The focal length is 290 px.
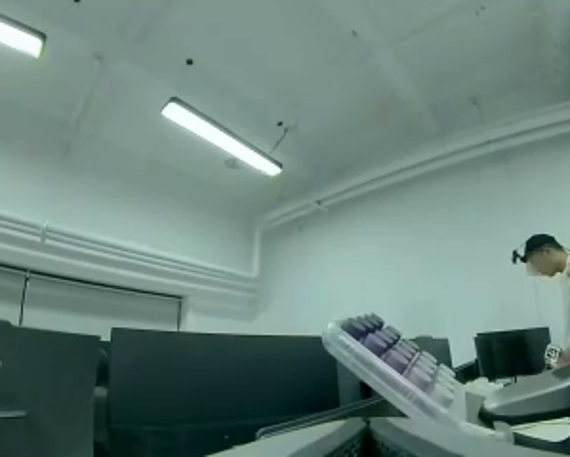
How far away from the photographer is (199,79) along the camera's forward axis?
2.576 meters

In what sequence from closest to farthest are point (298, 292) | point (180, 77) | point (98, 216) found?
point (180, 77)
point (98, 216)
point (298, 292)

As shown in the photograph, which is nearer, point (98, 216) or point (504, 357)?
point (504, 357)

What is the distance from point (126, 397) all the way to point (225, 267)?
2905mm

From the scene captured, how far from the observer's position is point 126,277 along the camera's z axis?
2.959m

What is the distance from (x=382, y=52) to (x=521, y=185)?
64.36 inches

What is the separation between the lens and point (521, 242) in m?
1.876

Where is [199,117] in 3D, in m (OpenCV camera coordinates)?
(-0.677, -0.864, 2.274)

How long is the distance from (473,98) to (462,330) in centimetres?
224.1

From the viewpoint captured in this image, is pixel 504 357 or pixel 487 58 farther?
pixel 487 58

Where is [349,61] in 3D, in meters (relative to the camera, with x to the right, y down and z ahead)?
(0.490, -1.449, 2.338)

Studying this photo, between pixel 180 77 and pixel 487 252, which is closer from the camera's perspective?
pixel 487 252

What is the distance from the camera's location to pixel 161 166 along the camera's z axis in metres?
3.440

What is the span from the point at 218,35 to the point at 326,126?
1.343 m

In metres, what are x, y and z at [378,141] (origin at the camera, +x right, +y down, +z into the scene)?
(0.991, -0.986, 3.075)

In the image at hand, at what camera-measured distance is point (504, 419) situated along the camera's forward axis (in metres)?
0.126

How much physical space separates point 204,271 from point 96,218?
1.245 metres

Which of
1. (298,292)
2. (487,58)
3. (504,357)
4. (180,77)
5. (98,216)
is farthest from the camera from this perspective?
(298,292)

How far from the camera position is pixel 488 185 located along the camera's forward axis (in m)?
2.223

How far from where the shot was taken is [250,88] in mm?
2669

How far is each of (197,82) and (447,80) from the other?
224.0 centimetres

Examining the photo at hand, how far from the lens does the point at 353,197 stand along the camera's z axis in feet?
10.700

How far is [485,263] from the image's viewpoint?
6.703ft
